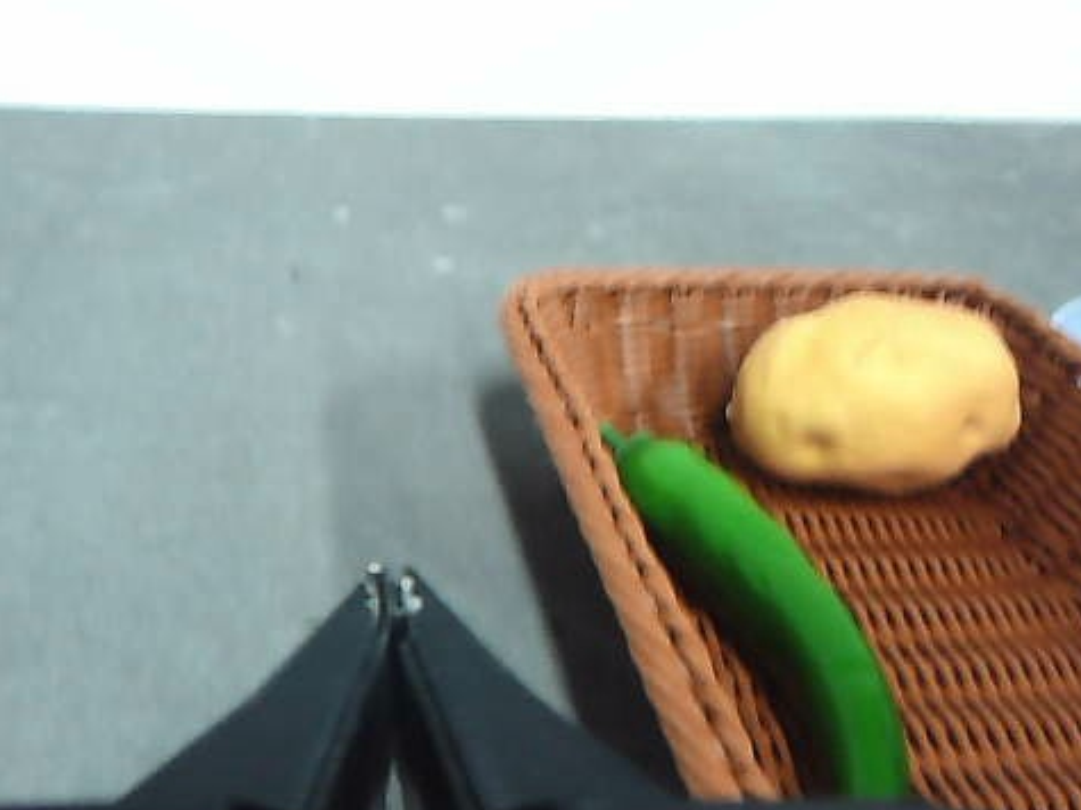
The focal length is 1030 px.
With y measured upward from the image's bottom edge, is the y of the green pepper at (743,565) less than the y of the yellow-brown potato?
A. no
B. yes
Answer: B
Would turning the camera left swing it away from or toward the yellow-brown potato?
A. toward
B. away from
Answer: B
